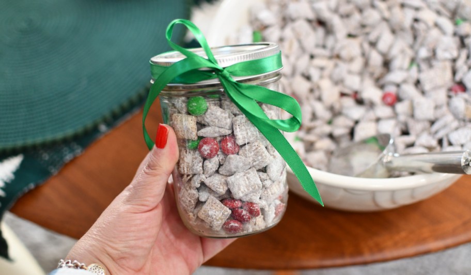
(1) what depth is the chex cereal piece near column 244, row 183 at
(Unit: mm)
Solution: 400 mm.
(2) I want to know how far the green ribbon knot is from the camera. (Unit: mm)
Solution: 387 mm.
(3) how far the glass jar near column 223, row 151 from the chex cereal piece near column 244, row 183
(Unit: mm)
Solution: 25 mm.
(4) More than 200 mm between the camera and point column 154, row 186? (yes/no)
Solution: Yes.
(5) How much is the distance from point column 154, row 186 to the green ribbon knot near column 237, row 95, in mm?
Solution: 93 mm.
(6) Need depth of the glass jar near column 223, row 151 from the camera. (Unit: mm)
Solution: 397 mm.
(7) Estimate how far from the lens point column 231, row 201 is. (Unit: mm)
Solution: 407 mm.
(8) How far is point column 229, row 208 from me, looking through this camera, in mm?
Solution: 410 mm.
